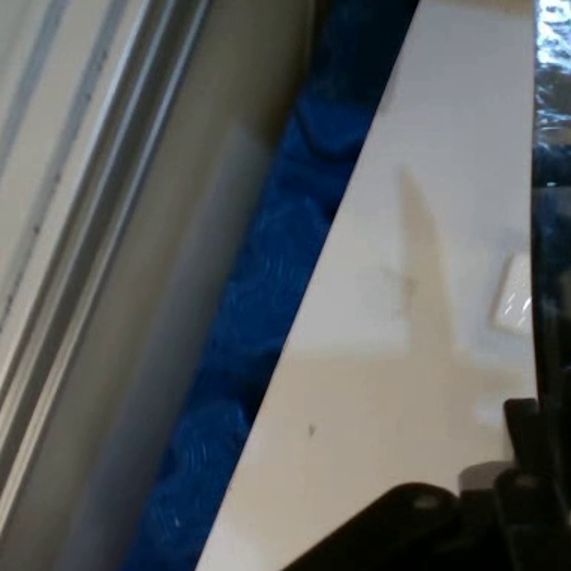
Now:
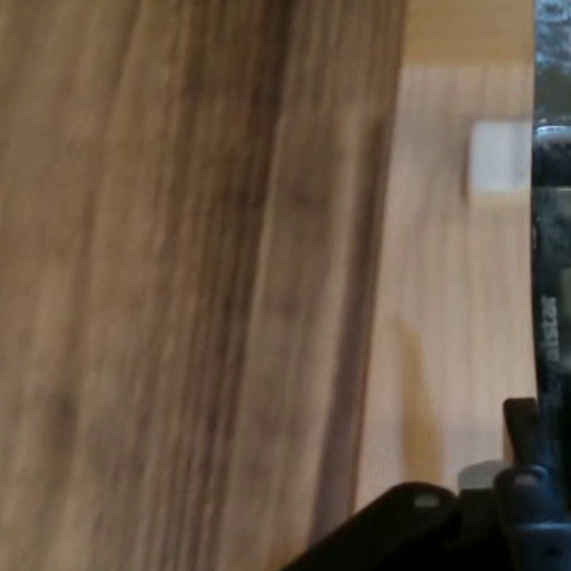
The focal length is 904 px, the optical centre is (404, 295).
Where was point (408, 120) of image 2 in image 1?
out of view
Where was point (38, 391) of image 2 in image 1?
out of view
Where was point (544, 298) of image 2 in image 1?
moved
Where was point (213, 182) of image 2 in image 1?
out of view
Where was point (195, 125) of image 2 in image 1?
out of view
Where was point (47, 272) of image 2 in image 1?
out of view
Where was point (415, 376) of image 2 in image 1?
out of view
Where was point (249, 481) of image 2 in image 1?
out of view
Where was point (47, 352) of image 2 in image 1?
out of view
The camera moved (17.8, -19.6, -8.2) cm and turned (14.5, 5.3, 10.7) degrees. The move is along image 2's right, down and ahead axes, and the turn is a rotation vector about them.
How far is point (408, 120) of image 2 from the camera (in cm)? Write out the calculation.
Match in image 1: out of view, so can't triangulate
Depth by eye: about 51.1 cm
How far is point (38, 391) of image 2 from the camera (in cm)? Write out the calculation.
Match in image 1: out of view, so can't triangulate
Depth by eye: about 38.2 cm
